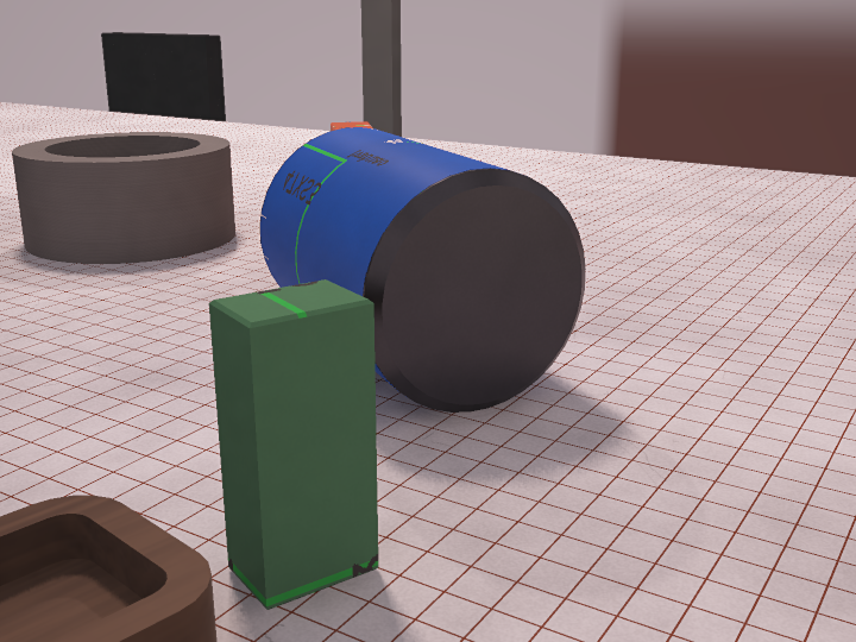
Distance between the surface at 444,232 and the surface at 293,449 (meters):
0.097
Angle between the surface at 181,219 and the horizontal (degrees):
90
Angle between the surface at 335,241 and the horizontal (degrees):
70
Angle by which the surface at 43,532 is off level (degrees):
90
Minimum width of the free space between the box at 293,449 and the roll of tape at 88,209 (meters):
0.271
